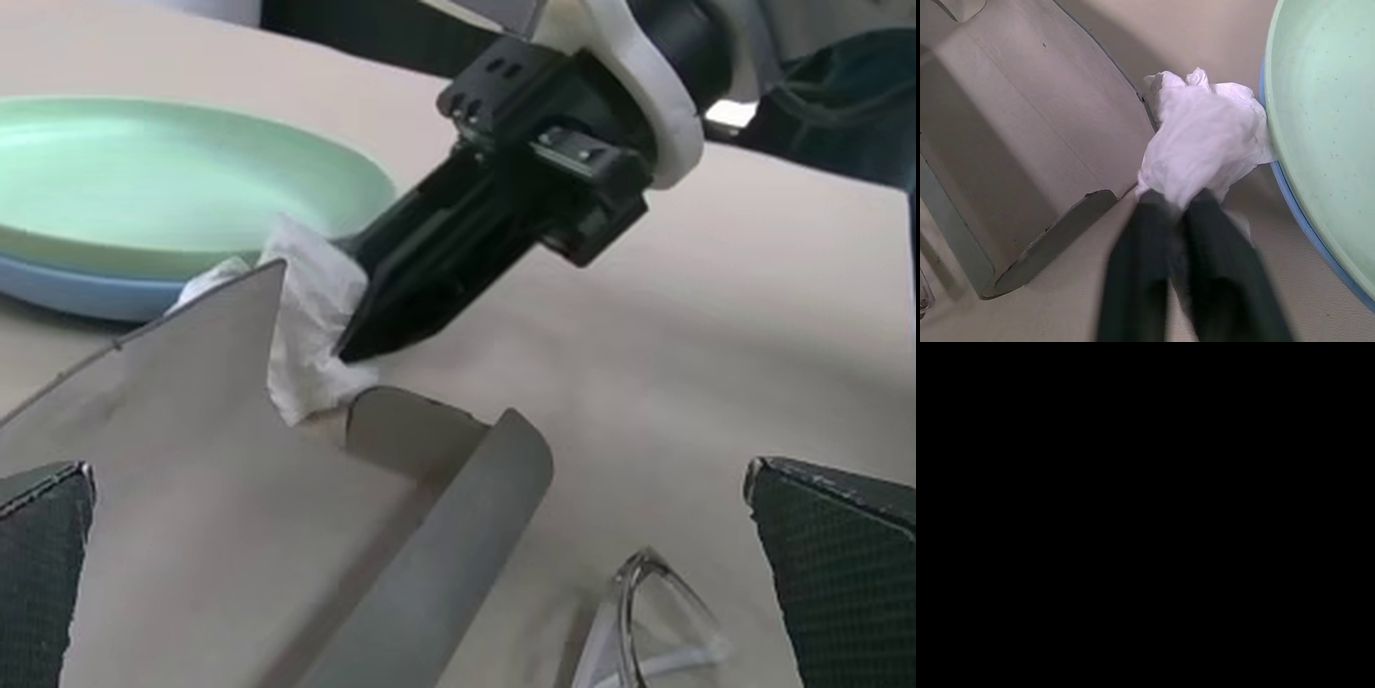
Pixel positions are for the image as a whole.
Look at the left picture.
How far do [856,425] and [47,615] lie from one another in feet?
1.073

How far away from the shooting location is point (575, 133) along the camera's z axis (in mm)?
273

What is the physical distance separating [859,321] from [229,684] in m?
0.344

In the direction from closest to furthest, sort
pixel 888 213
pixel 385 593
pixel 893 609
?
pixel 893 609, pixel 385 593, pixel 888 213

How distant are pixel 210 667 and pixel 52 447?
6.4cm

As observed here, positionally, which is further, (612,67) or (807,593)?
(612,67)

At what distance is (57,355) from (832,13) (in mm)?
254

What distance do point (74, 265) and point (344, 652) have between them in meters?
0.176

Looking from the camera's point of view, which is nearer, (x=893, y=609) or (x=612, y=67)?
(x=893, y=609)

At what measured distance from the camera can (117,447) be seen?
23.9cm

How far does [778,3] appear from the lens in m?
0.291

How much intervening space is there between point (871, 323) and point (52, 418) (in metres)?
0.362

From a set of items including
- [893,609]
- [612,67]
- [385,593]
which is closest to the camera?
[893,609]

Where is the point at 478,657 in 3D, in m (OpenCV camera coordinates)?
(0.005, 0.072, 0.219)

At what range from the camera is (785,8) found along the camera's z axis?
29.1 cm

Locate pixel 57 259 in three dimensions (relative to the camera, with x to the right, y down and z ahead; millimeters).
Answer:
(-132, -28, 305)

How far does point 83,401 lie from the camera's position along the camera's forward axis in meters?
0.226

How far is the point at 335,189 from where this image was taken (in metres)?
0.430

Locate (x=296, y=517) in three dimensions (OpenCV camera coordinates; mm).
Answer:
(-44, 47, 254)

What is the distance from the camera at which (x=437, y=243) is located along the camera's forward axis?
0.288 metres

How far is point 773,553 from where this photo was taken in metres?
0.102

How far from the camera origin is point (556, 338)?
36.1 cm
